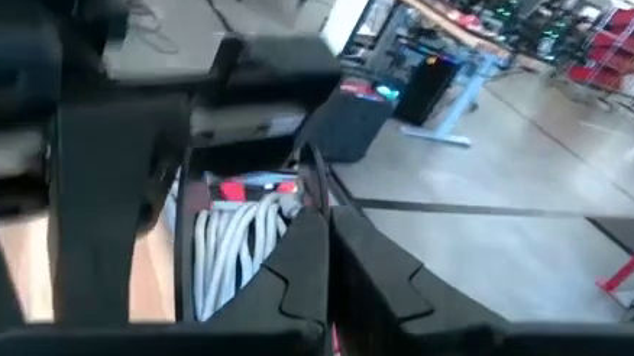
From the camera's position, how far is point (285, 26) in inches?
160.95

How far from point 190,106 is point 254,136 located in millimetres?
34

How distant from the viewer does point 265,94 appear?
0.137 metres

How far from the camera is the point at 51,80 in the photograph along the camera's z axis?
0.318 feet

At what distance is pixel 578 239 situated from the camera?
3.088 meters

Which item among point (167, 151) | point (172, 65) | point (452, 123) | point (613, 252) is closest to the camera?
point (167, 151)

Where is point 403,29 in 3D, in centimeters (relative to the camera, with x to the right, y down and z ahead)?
(65.1, -113.8, 356.5)

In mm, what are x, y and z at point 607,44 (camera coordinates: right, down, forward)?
(3099, -1444, 5145)

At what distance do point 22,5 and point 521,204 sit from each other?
336.6cm

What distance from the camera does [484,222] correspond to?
107.03 inches

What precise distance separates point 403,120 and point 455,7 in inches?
36.28

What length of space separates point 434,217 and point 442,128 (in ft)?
3.977

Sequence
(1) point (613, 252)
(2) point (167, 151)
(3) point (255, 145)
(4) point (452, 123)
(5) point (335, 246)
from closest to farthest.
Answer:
(5) point (335, 246) → (2) point (167, 151) → (3) point (255, 145) → (1) point (613, 252) → (4) point (452, 123)

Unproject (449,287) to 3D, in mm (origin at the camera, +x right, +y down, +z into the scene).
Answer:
(19, 16, 69)

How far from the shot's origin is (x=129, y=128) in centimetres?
10.4

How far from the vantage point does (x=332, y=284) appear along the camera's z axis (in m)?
0.086

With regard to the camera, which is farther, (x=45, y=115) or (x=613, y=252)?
(x=613, y=252)

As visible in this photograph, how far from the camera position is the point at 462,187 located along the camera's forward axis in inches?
118.70

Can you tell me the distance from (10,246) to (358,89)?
7.165ft

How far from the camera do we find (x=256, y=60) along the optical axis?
0.126 meters

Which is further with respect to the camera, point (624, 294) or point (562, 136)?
point (562, 136)

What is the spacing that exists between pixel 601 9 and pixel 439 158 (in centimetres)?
315.9

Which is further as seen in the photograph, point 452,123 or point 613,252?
point 452,123
